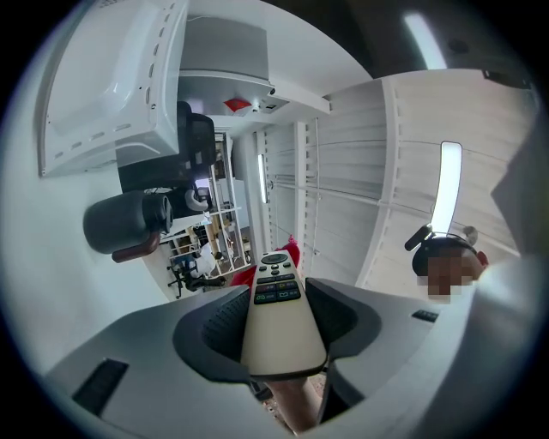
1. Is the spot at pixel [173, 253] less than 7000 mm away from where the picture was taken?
yes
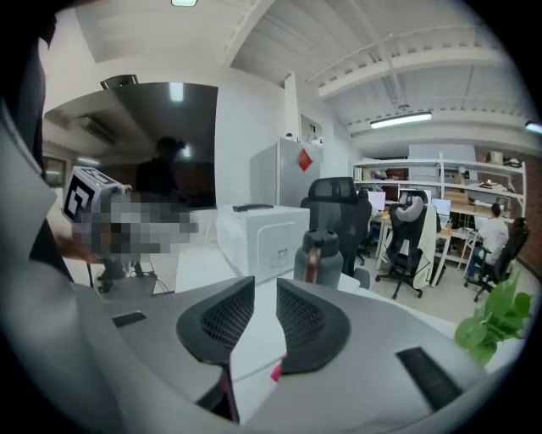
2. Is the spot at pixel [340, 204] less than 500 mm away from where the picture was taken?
no
